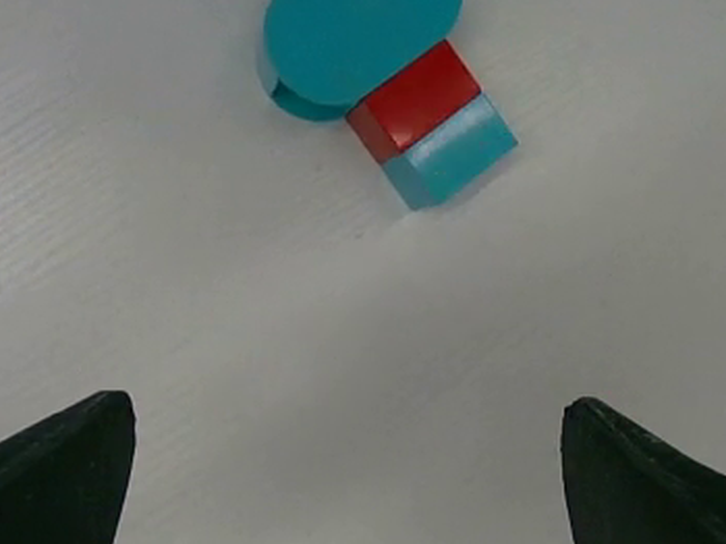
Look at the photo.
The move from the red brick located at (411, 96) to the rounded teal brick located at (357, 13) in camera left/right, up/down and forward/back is 1.6 cm to the left, 2.2 cm up and 0.6 cm back.
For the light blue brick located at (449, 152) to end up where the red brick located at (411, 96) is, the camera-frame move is 1.1 cm to the left, 1.6 cm up and 0.3 cm back.
